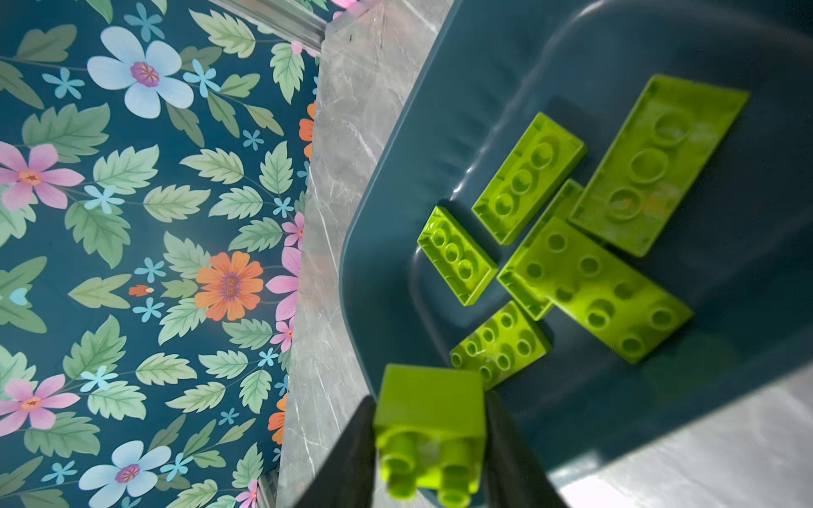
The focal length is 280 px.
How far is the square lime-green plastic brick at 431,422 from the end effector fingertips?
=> 0.017 m.
